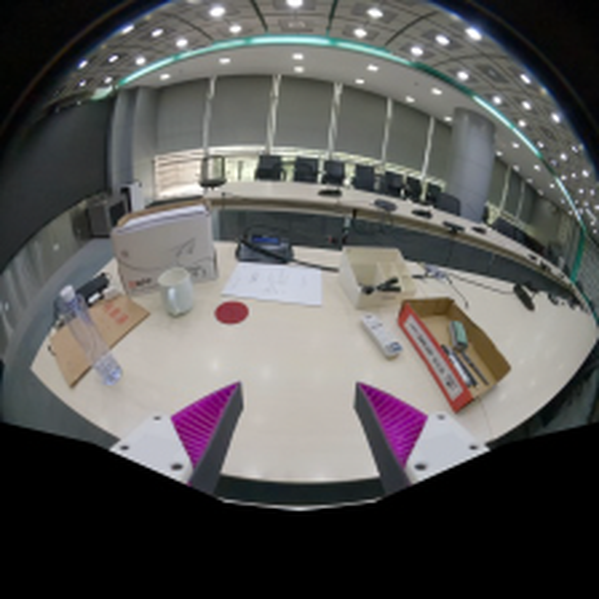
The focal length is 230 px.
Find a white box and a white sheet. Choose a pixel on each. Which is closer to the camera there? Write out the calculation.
White box: at (161, 247), depth ≈ 56.3 cm
White sheet: at (276, 282), depth ≈ 73.7 cm
Compare the depths: 56.3 < 73.7
Answer: white box
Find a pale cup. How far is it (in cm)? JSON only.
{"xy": [177, 290], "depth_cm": 52.0}
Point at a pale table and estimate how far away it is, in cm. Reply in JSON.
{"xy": [295, 362], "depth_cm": 49.6}
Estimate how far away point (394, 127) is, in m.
4.16
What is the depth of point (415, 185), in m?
5.01
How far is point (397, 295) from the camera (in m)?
0.66
